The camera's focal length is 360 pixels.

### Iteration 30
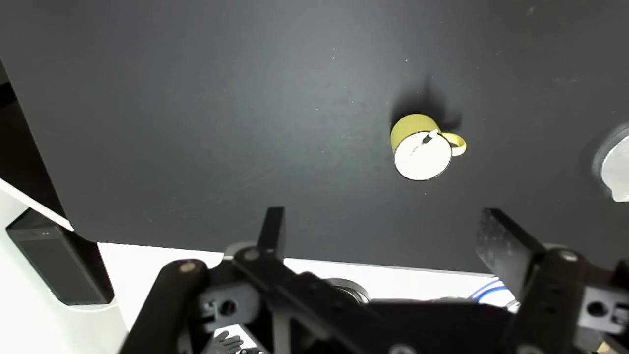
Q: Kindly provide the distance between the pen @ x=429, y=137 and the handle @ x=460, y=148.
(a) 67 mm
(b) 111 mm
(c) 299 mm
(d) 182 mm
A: a
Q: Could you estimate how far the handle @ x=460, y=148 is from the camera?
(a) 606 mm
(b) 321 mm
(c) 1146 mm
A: a
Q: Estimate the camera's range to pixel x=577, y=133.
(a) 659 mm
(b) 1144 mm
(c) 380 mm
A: a

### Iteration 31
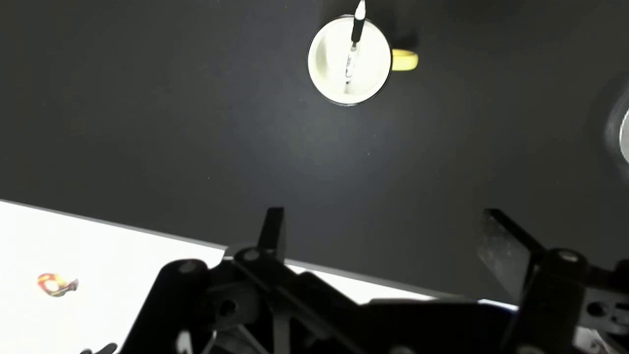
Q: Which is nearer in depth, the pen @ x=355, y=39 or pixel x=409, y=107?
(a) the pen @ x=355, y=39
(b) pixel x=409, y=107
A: a
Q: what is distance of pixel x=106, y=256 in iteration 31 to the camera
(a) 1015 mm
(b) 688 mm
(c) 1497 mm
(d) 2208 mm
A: b

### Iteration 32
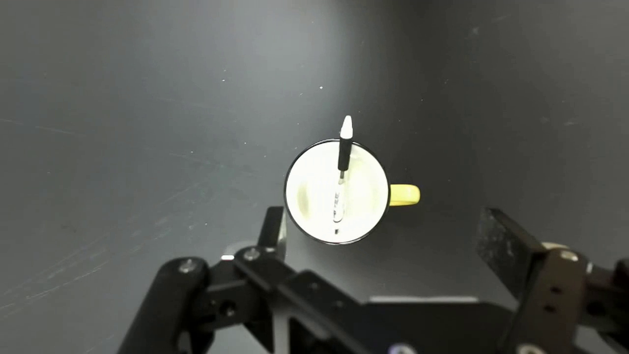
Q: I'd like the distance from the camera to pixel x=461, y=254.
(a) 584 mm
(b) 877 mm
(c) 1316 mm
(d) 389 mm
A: d
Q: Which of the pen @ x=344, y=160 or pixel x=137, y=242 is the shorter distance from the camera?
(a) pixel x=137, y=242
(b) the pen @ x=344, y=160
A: b
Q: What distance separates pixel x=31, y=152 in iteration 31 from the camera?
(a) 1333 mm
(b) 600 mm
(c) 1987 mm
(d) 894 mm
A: b

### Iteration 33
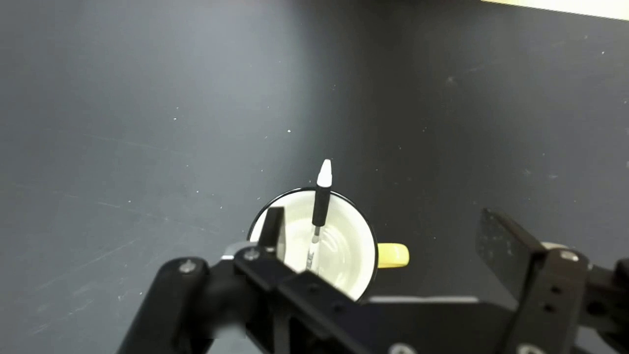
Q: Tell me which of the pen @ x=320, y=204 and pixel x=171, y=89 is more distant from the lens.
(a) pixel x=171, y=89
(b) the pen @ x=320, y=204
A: a
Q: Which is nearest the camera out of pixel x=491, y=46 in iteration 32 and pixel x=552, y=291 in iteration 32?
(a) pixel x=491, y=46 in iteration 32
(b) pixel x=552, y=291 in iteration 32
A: b
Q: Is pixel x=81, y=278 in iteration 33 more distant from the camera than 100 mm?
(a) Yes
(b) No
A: a
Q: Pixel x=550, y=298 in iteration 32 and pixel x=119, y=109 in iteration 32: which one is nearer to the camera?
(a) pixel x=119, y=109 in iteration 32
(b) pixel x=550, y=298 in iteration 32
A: b
